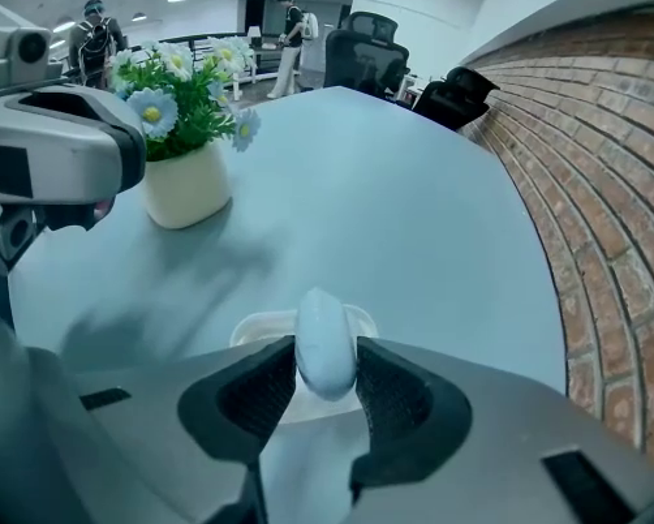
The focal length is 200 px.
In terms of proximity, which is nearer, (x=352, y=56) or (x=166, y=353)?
(x=166, y=353)

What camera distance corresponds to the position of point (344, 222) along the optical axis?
243mm

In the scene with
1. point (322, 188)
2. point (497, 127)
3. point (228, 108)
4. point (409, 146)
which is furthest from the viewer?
point (497, 127)

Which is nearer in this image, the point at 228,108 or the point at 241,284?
the point at 228,108

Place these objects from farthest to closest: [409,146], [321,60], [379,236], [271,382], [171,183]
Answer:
1. [321,60]
2. [409,146]
3. [379,236]
4. [171,183]
5. [271,382]

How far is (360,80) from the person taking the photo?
2.891ft

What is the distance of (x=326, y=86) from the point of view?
0.908 m

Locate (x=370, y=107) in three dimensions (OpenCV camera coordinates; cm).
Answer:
(15.7, -54.3, 56.6)

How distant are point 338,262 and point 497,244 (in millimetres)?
304

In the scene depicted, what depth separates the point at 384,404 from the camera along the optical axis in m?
0.079

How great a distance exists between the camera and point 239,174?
0.255 meters

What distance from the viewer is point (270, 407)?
0.082 m

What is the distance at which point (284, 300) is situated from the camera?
17.9 centimetres

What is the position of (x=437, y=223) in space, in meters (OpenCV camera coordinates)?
(0.171, -0.057, 0.279)

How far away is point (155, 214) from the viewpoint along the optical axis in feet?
0.561

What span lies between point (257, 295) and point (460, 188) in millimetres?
445

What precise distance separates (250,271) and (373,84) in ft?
4.467

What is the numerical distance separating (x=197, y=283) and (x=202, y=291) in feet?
0.033

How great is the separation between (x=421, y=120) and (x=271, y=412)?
3.017 feet

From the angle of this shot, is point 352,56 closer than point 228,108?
No

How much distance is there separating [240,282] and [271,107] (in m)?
0.496

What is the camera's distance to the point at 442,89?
0.751m

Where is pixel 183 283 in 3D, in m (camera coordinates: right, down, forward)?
(-0.137, 0.023, 0.165)
